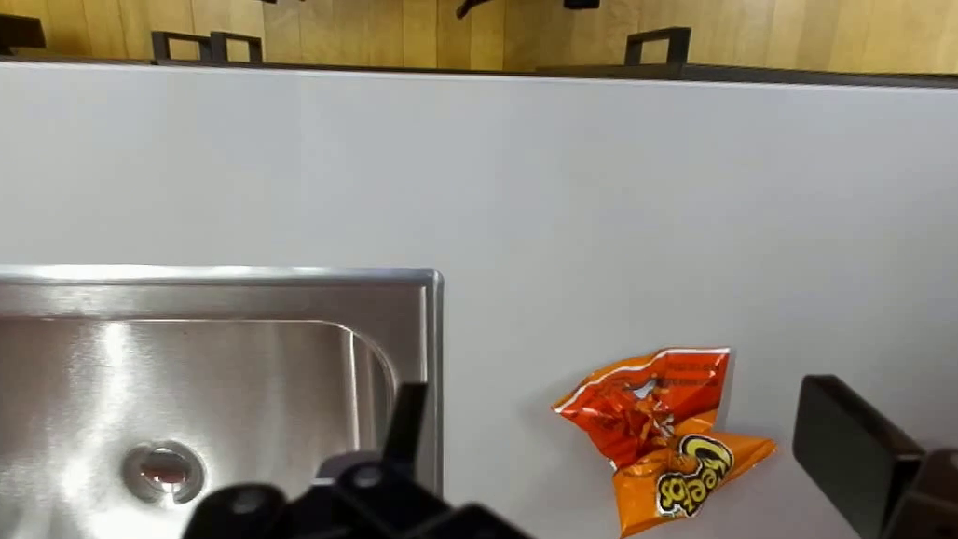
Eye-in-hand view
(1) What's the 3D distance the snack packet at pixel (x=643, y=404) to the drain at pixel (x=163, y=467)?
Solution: My estimate is 404mm.
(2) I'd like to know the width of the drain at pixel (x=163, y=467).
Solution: I'd say 68mm.
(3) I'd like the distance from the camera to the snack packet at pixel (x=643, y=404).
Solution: It's roughly 459mm from the lens.
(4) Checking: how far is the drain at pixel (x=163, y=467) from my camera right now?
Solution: Around 581mm.
